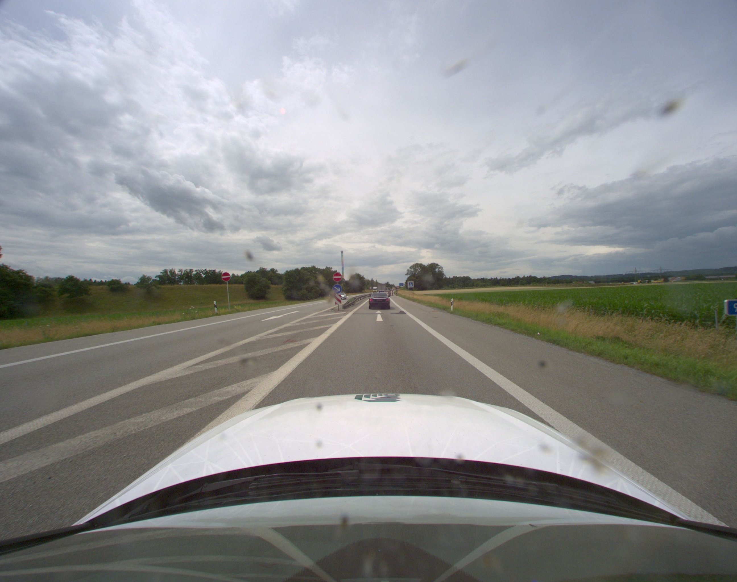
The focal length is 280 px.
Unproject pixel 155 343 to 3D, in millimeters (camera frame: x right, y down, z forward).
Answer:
(-6566, 1612, 8285)

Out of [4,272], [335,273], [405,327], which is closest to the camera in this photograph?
[405,327]

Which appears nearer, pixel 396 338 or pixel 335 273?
pixel 396 338

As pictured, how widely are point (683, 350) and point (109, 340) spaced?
17.1m

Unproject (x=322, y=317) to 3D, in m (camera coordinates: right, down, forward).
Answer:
(-3.02, 1.66, 16.30)

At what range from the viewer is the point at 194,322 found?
1433cm

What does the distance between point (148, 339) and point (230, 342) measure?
3098 mm

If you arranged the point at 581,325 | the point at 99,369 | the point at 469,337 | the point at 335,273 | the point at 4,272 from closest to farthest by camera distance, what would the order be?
the point at 99,369 < the point at 469,337 < the point at 581,325 < the point at 335,273 < the point at 4,272

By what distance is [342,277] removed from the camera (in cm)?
2321

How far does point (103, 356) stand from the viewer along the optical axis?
21.8 feet

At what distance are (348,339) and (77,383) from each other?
5883 mm

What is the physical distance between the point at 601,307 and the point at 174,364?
73.8 ft

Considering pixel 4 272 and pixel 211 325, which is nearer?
pixel 211 325

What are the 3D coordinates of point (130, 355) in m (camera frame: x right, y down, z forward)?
(-5.99, 1.60, 6.78)

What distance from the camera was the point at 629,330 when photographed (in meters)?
11.8

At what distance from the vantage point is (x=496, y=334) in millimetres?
9563

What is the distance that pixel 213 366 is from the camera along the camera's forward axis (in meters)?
5.57

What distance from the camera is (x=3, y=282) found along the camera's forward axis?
258 ft

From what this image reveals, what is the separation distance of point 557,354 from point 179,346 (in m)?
9.83

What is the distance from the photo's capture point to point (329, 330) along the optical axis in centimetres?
1101

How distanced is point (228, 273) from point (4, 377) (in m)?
19.0

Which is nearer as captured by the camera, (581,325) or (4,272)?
(581,325)

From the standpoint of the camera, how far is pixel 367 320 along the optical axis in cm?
1467
